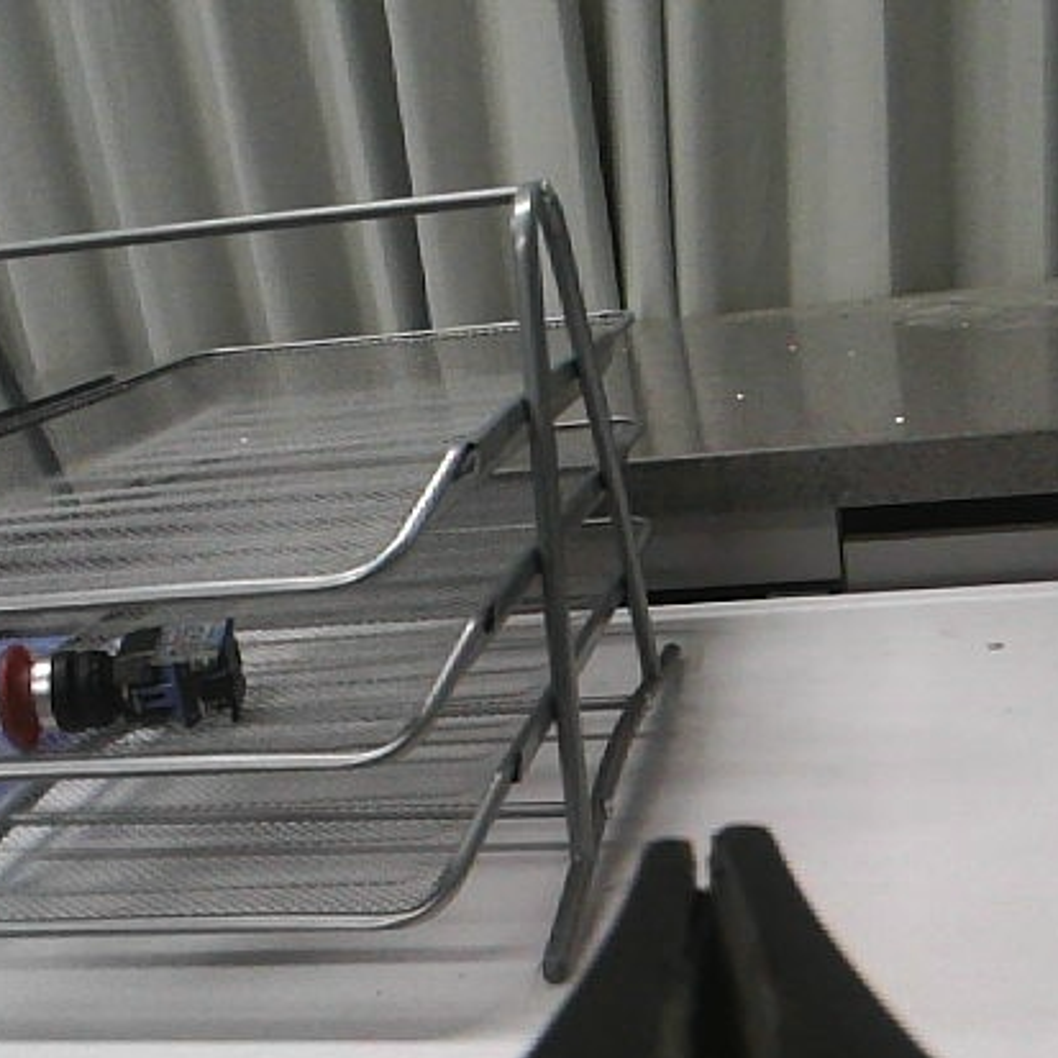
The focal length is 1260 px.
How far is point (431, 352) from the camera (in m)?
0.707
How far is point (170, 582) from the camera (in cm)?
40.2
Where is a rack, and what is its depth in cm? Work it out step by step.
Location: (80, 513)
Edges: (279, 213), (279, 928)
Span in the image = 928 - 213 = 715 px
Physical span ≈ 27.9 cm
Depth = focal length × physical span / span in the image = 1260 × 27.9 / 715 = 49.2 cm
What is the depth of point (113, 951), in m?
0.502
